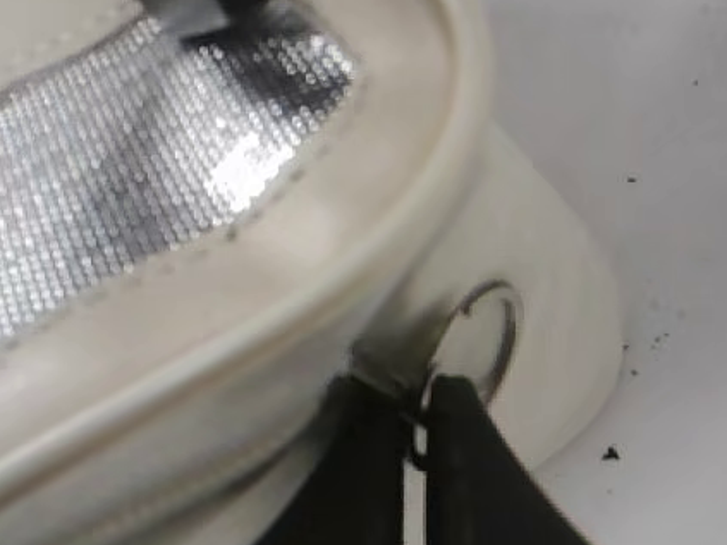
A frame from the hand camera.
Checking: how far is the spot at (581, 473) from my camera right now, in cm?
17.9 centimeters
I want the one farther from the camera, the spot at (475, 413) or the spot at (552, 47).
The spot at (552, 47)
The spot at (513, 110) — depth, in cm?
20.9 centimeters
